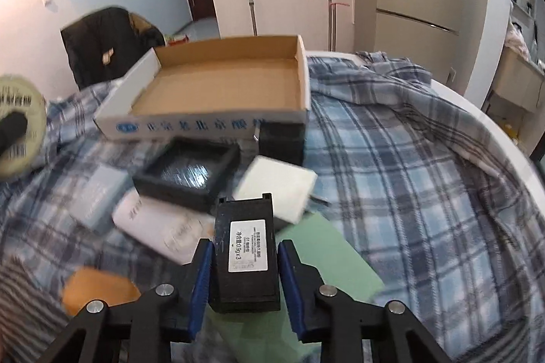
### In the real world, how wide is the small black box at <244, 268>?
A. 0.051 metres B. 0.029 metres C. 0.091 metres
B

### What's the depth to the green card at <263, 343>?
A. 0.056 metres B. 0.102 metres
B

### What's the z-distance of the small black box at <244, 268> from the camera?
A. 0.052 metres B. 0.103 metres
B

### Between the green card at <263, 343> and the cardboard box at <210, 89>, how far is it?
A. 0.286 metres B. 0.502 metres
A

